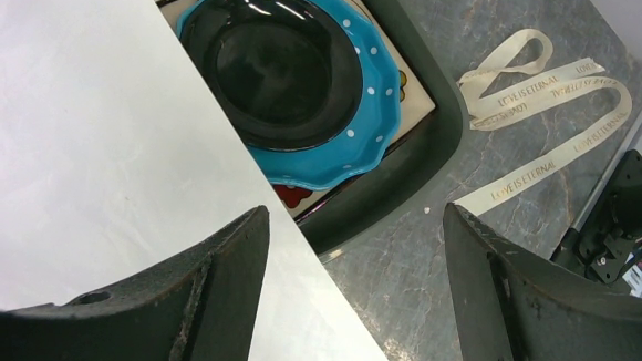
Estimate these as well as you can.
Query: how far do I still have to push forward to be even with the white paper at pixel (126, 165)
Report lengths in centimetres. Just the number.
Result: 10.5
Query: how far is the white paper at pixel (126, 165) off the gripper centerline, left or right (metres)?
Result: left by 0.158
